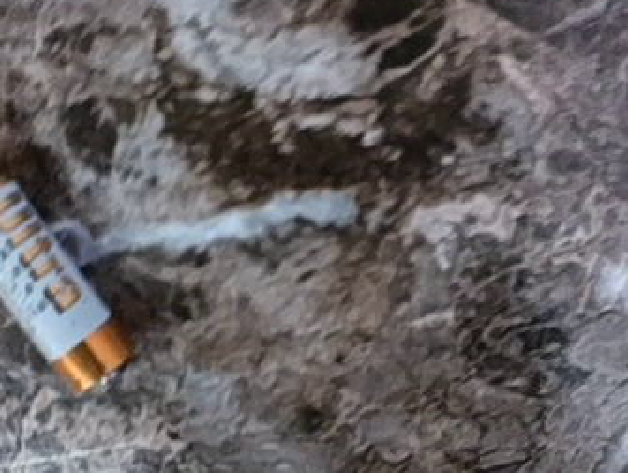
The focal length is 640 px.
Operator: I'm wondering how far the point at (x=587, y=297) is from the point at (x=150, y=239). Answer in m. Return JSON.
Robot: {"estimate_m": 0.059}
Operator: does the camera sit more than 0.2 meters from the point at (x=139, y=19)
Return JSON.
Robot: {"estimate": false}
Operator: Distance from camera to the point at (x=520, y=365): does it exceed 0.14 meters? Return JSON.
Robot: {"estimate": false}
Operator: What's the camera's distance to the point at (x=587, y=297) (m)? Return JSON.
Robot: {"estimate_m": 0.083}
